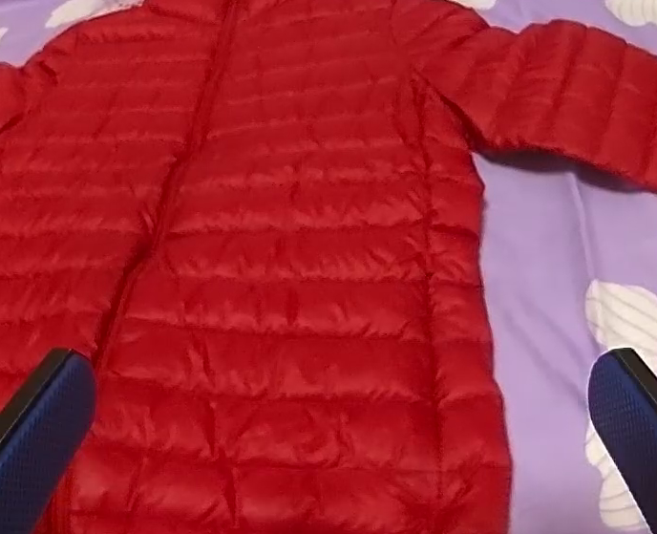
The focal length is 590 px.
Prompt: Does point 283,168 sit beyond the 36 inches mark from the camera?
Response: no

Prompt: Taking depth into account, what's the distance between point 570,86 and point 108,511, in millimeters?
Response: Roughly 391 millimeters.

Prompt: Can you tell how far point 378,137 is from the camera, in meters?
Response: Point 378,137 sits about 0.383 meters away.

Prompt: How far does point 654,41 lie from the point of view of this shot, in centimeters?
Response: Approximately 44.8 centimeters.

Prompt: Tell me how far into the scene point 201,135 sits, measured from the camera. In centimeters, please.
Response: Approximately 42.3 centimeters.

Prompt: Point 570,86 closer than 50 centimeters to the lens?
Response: yes

